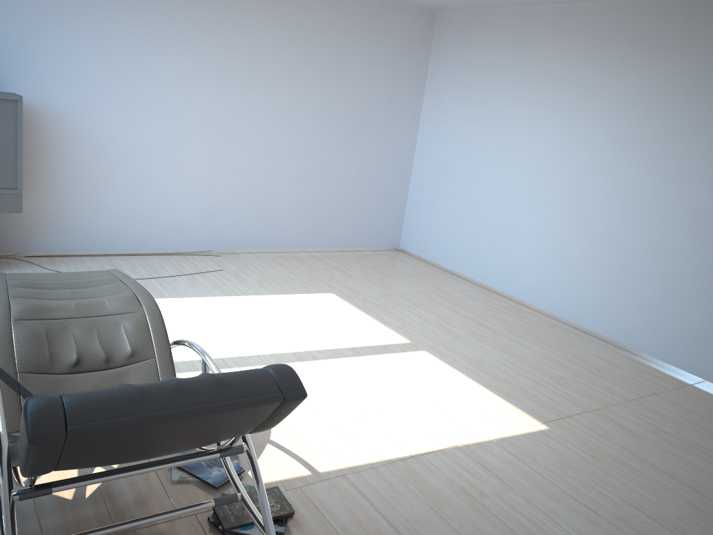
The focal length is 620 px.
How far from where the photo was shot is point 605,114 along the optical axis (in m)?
5.54

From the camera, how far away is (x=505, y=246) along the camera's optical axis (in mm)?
6559

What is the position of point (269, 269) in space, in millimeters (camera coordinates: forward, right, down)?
(6333, -889, 25)

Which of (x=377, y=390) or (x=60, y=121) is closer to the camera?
(x=377, y=390)

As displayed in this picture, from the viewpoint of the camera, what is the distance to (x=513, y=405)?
4.04 meters

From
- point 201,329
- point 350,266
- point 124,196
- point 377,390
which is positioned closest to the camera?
point 377,390

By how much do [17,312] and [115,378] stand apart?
1.66ft

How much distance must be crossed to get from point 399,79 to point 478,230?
2.05 meters

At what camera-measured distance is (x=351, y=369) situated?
4239 mm

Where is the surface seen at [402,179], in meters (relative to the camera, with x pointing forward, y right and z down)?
(7.75, 0.57, -1.11)

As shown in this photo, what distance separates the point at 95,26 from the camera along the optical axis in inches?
213

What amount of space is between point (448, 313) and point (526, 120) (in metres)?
2.17

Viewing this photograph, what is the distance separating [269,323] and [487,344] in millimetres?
1786

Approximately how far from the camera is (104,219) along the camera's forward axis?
591 centimetres

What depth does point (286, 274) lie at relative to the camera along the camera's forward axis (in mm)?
6245

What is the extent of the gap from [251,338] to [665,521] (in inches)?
111

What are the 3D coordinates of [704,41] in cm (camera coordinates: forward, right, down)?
(481, 271, -176)

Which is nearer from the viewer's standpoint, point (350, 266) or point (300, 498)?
point (300, 498)

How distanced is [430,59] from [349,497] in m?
5.89

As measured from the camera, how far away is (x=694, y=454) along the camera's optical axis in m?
3.74

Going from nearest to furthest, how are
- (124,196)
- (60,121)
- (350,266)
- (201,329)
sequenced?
(201,329) → (60,121) → (124,196) → (350,266)

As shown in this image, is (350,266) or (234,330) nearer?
(234,330)

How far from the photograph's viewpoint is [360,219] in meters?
7.57
